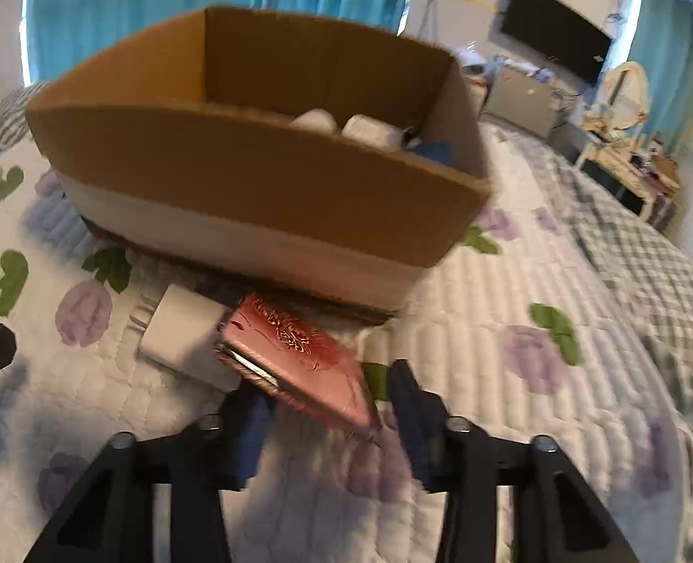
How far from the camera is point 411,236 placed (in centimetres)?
10.0

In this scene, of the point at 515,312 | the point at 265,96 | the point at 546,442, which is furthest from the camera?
the point at 265,96

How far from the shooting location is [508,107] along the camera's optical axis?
1.230 meters

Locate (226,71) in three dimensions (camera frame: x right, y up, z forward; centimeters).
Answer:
(-10.7, 19.2, 21.5)

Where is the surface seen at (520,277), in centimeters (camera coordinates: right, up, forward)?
(11.7, 0.3, 18.2)

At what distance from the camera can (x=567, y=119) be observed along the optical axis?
1.324 meters

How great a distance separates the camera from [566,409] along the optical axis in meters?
0.116

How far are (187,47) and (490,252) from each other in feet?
0.957

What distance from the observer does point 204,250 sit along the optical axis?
128 millimetres

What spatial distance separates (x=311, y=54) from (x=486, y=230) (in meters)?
0.197

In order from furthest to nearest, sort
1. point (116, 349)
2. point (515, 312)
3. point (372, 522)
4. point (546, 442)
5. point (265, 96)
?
point (265, 96)
point (515, 312)
point (116, 349)
point (372, 522)
point (546, 442)

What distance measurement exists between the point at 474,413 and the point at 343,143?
12.5 cm

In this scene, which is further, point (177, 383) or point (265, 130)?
point (177, 383)

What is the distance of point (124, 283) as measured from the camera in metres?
0.148

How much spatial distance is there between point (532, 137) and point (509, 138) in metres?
1.394

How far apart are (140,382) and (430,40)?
6.691 feet

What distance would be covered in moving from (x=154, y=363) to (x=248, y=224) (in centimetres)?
9.0

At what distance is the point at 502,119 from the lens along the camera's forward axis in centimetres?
128.5

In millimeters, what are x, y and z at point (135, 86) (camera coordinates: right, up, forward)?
(-148, 141, 145)

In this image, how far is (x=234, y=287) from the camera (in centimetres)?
16.4

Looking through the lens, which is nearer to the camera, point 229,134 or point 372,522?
point 229,134

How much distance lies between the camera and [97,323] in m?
0.131
